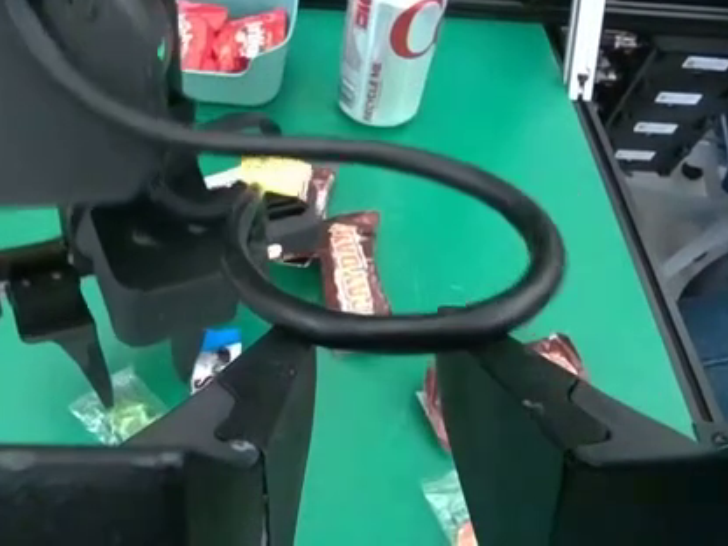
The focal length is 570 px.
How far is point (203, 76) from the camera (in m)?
0.414
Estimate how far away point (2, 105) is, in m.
0.140
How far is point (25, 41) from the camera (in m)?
0.134
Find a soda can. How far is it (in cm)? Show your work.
Pixel: (389, 28)
Opposite edges: (345, 25), (437, 37)
Span in the image = sqrt((437 - 345)**2 + (37 - 25)**2) = 93 px
True span ~ 6.2 cm
Distance = focal length * true span / span in the image = 570 * 6.2 / 93 = 38.0 cm
